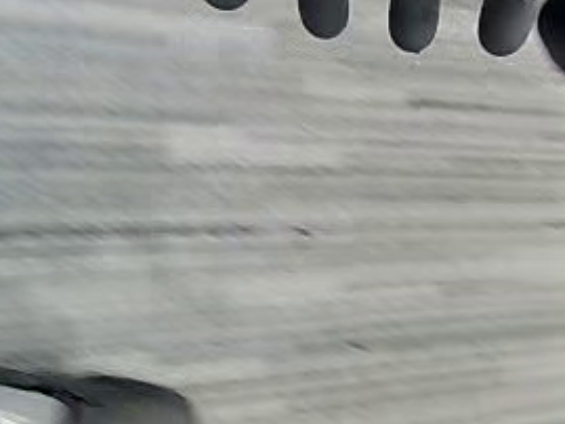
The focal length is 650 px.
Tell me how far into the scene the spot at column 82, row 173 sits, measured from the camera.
58.5 cm
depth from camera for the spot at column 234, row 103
62.5 cm
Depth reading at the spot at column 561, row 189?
71.5 cm
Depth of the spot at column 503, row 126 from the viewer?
70.3 cm
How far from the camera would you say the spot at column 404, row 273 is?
65.4 cm
